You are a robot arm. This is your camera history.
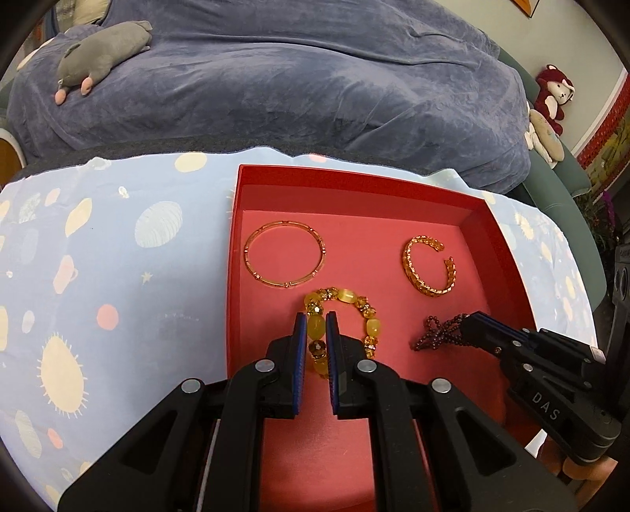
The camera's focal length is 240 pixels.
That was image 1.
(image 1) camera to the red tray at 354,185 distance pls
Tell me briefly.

18.2 cm or so.

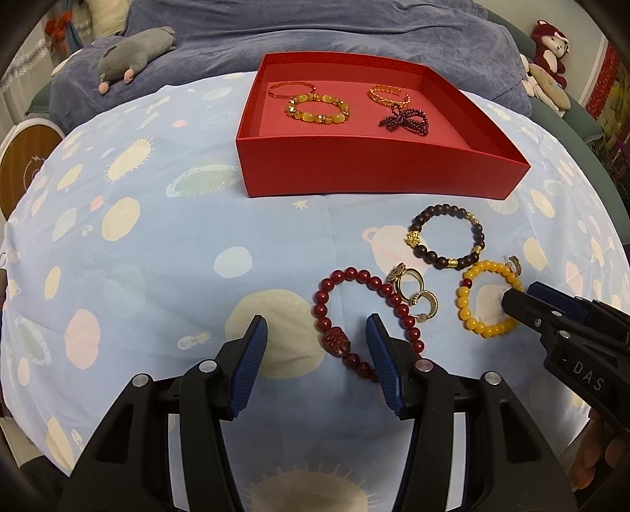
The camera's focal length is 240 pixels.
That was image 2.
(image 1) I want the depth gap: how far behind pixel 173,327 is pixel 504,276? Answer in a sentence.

It's 4.7 cm deeper.

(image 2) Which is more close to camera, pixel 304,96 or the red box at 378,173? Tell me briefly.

Going with the red box at 378,173.

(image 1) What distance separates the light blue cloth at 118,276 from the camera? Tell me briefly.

13.7 cm.

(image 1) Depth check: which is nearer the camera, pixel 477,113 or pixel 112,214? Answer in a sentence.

The closer one is pixel 112,214.

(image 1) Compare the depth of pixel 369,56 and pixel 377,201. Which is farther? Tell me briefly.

Pixel 369,56, by depth.

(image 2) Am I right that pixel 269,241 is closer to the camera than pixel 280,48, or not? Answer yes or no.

Yes

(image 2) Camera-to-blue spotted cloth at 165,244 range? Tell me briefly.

14.4 cm or so.

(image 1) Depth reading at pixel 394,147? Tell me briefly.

About 68.7 cm from the camera.

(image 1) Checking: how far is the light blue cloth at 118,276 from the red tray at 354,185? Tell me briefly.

approx 19.6 cm

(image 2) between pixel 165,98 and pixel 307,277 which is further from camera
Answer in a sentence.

Pixel 165,98 is further.

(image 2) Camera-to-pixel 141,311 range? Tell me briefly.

Approximately 12.0 cm.

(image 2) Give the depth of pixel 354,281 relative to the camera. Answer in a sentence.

I'd estimate 13.7 cm.

